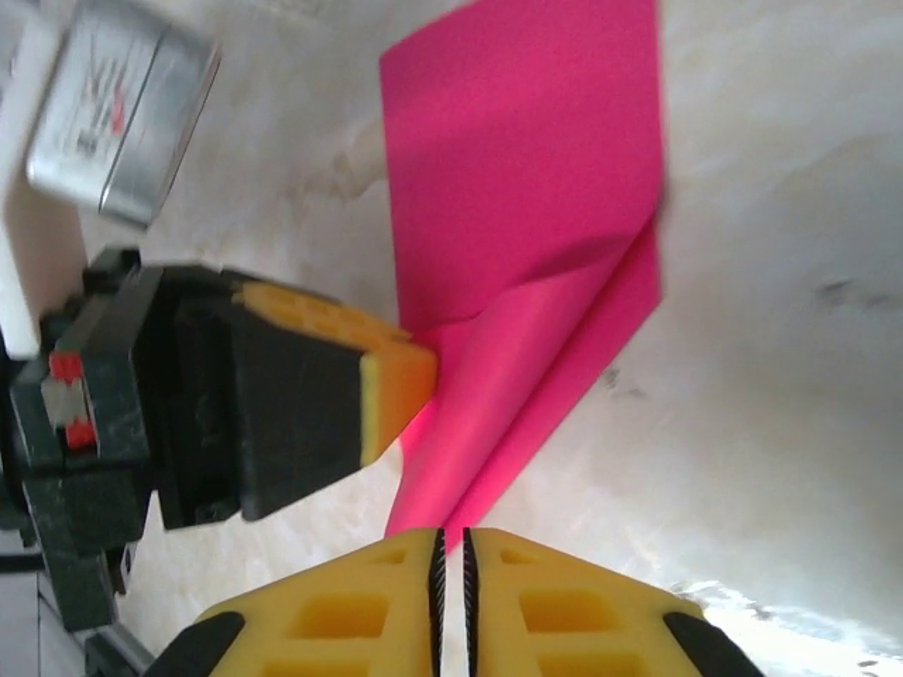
- How long is a straight line from the fingertips to the paper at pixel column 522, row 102?
- About 12.8 centimetres.
